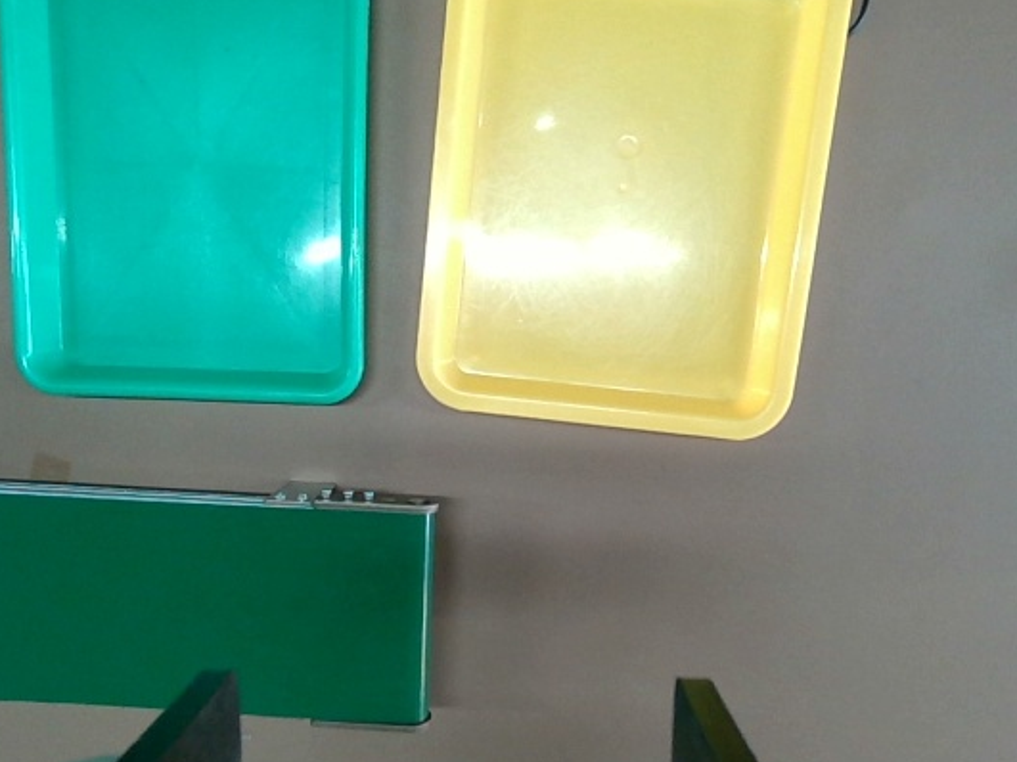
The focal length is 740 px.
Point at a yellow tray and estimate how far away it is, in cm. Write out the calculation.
Position in the image: (632, 142)
Opposite edges: (435, 167), (820, 202)
Span in the image = √((820 - 435)² + (202 - 167)²) = 387 px
Physical span ≈ 26.3 cm
Depth = focal length · physical span / span in the image = 740 · 26.3 / 387 = 50.3 cm
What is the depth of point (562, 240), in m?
0.533
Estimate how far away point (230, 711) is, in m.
0.146
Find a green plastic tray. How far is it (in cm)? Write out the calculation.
Position in the image: (186, 94)
Opposite edges: (8, 181), (364, 181)
Span in the image = 364 - 8 = 356 px
Physical span ≈ 25.2 cm
Depth = focal length · physical span / span in the image = 740 · 25.2 / 356 = 52.4 cm
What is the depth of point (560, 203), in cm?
53.0
